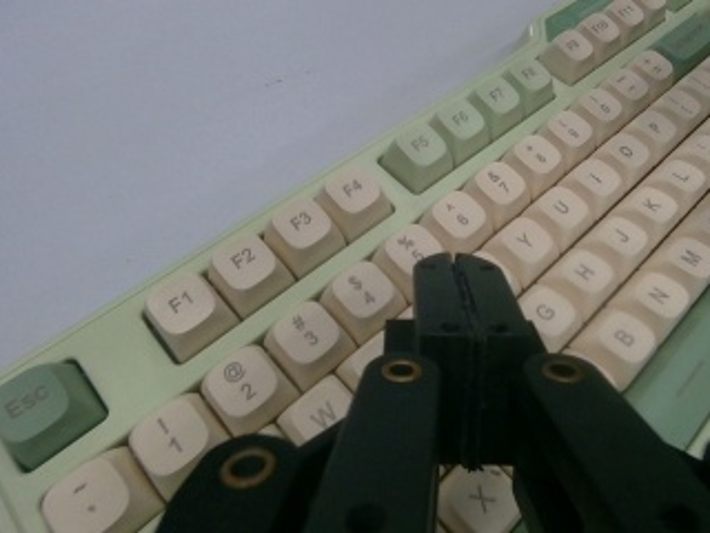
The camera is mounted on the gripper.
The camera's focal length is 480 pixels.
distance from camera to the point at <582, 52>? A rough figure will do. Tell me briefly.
Roughly 0.18 m.
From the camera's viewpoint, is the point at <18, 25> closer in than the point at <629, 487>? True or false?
False
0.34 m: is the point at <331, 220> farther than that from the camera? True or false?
False
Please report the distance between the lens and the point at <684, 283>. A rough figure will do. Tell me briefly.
0.13 m or so.
